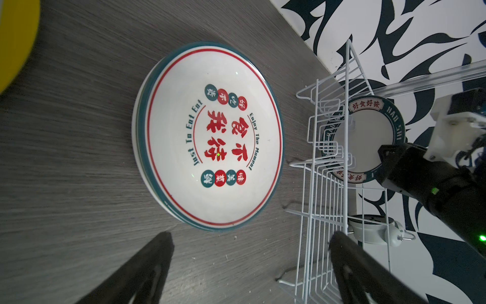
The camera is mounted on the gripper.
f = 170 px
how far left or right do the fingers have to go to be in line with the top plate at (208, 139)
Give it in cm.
4.7 to the left
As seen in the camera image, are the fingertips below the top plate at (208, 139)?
yes
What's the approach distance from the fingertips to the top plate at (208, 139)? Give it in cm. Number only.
12.1
